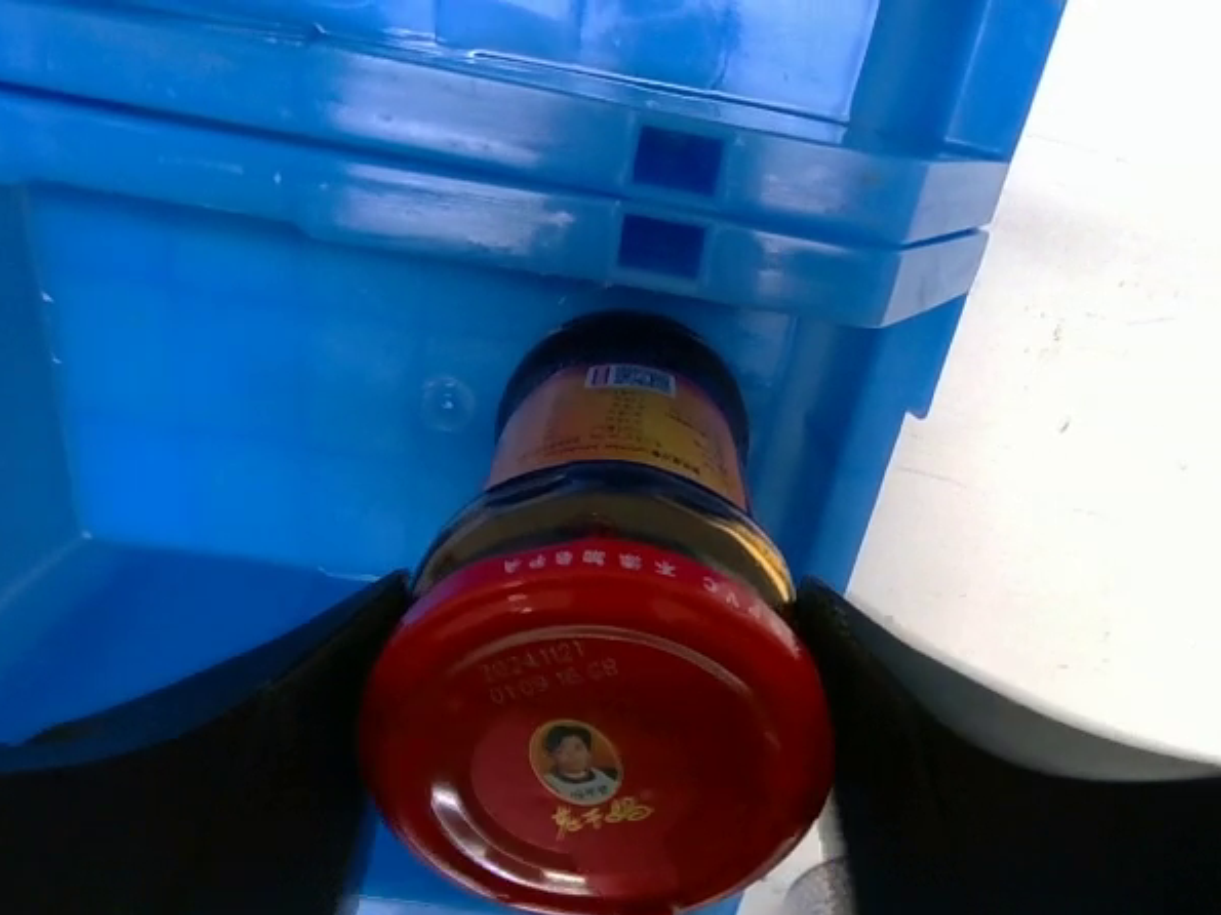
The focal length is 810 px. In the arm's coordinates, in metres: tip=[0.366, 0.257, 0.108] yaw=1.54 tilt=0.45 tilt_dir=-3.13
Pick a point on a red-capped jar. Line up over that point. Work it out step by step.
Red-capped jar: at (594, 727)
Where the gripper would land: (604, 593)
Gap right in the picture ≈ 0.001 m
Gap up in the picture ≈ 0.009 m (measured in the arm's xy plane; from this camera angle, the point appears below the landing spot)
Picture right, in the arm's axes = (cos(yaw), sin(yaw)) = (cos(1.54), sin(1.54)) = (0.031, 1.000)
Picture up, in the arm's axes = (-sin(yaw), cos(yaw)) = (-1.000, 0.031)
Move = gap right × picture right + gap up × picture up = 0.001 × (0.031, 1.000) + 0.009 × (-1.000, 0.031) = (-0.009, 0.001) m
Target = tip + move = (0.366, 0.257) + (-0.009, 0.001) = (0.357, 0.258) m
Length of the move = √((-0.009)² + 0.001²) = 0.009 m
Lined up before moving (within 0.02 m)? 0.009 < 0.02, so yes
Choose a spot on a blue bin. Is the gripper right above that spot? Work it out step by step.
Blue bin: at (175, 401)
Where the gripper would land: (604, 593)
Gap right in the picture ≈ -0.129 m
Gap up in the picture ≈ 0.007 m
Picture right, in the arm's axes = (cos(yaw), sin(yaw)) = (cos(1.54), sin(1.54)) = (0.031, 1.000)
Picture up, in the arm's axes = (-sin(yaw), cos(yaw)) = (-1.000, 0.031)
Move = gap right × picture right + gap up × picture up = -0.129 × (0.031, 1.000) + 0.007 × (-1.000, 0.031) = (-0.011, -0.129) m
Target = tip + move = (0.366, 0.257) + (-0.011, -0.129) = (0.355, 0.128) m
Length of the move = √((-0.011)² + (-0.129)²) = 0.129 m
Lined up (within 0.02 m)? 0.129 ≥ 0.02, so no
